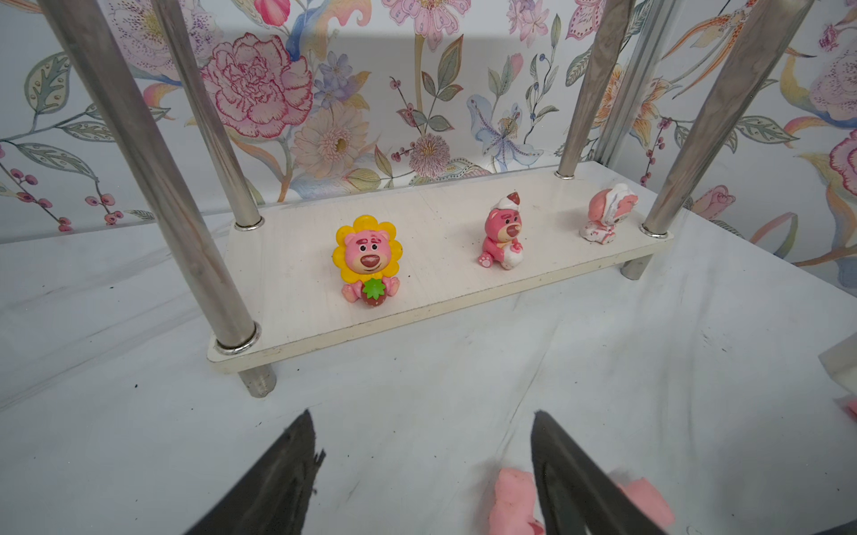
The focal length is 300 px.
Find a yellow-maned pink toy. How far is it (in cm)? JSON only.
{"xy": [367, 259], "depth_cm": 23.6}
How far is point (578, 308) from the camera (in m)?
0.363
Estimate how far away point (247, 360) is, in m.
0.224
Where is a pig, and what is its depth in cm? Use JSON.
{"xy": [509, 500], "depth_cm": 19.2}
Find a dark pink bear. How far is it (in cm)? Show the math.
Pixel: (503, 232)
Edges: (484, 227), (520, 232)
Apparent size = √((520 - 484)² + (232 - 227)²) = 36 px
Real size ≈ 3.4 cm
Distance = focal length · real size / apparent size = 300 · 3.4 / 36 = 28.3 cm
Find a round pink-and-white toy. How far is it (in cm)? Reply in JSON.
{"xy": [608, 212], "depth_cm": 31.0}
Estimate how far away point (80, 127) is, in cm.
40.5
